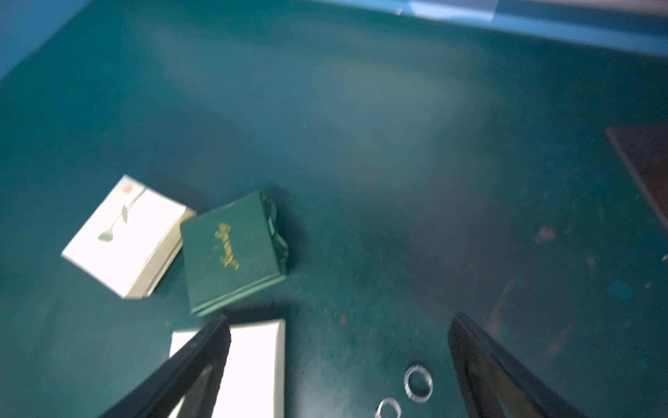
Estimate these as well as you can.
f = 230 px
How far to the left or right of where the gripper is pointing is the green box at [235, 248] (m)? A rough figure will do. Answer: Maybe 0.10 meters to the left.
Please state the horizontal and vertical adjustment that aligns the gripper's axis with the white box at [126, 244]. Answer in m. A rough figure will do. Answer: Shift 0.21 meters to the left and 0.05 meters down.
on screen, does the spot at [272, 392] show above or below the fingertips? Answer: The spot at [272, 392] appears below the fingertips in the picture.
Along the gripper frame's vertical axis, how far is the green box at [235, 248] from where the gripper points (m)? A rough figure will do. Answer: In the tool frame, the vertical correction needed to align with the green box at [235, 248] is 0.05 meters down.
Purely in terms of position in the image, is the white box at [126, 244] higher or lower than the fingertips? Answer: The white box at [126, 244] is higher in the image.
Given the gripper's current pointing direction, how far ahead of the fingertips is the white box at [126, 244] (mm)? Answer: About 127 millimeters, forward only.
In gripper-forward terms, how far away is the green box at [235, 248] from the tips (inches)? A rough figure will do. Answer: I'd say 5 inches.
